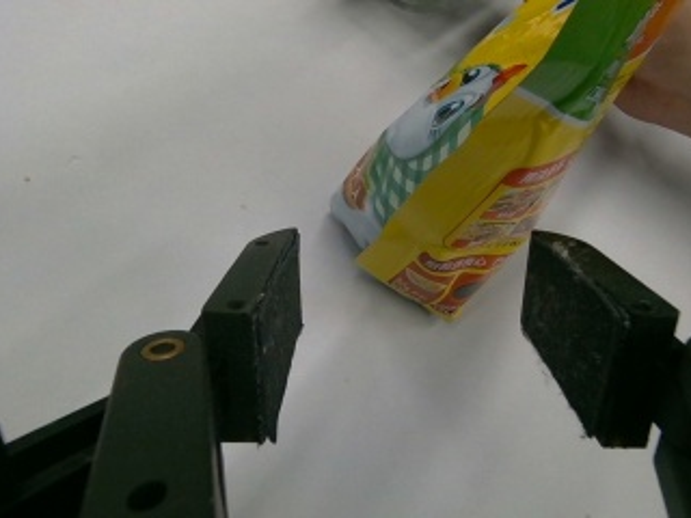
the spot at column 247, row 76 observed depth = 9.1 inches
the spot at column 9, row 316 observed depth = 6.1 inches
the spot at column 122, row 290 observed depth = 6.6 inches
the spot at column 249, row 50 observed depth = 9.5 inches
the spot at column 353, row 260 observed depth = 7.7 inches
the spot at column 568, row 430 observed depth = 7.1 inches
